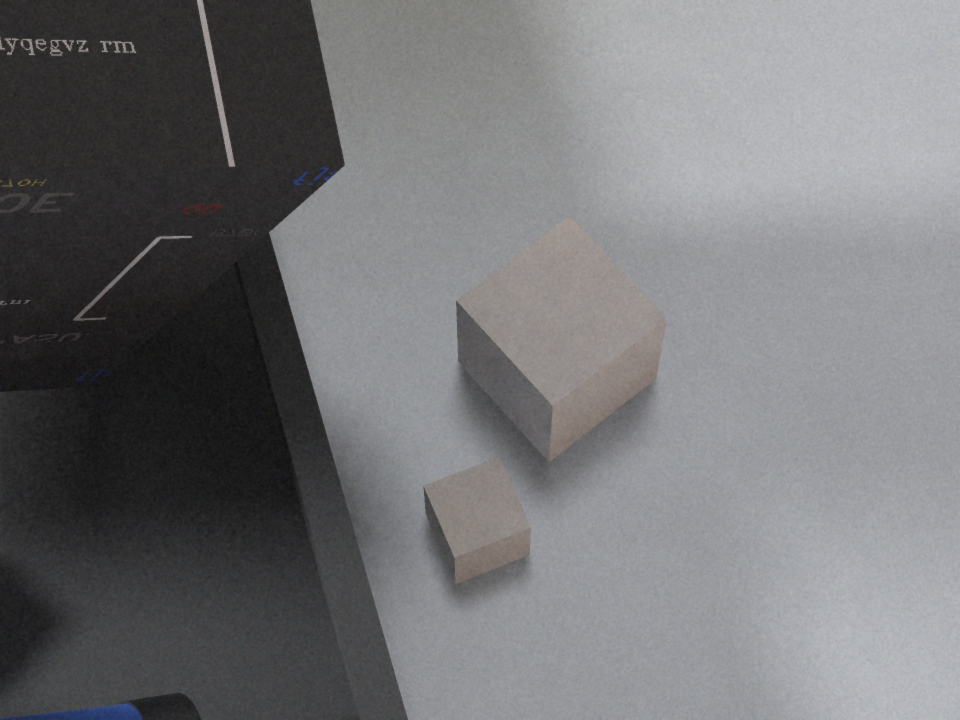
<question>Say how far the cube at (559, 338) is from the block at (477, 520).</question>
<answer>about 2.5 in</answer>
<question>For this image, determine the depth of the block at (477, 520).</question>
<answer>about 26.9 in</answer>
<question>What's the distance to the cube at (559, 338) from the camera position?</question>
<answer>about 26.9 in</answer>
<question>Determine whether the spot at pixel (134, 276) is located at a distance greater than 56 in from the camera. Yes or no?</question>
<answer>no</answer>
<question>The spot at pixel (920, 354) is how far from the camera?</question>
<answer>about 28.9 in</answer>
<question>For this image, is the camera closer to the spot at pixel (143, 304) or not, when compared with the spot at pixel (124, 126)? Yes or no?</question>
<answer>no</answer>
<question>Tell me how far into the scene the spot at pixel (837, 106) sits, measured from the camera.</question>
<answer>about 30.4 in</answer>
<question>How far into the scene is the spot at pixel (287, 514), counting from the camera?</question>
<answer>about 27.9 in</answer>
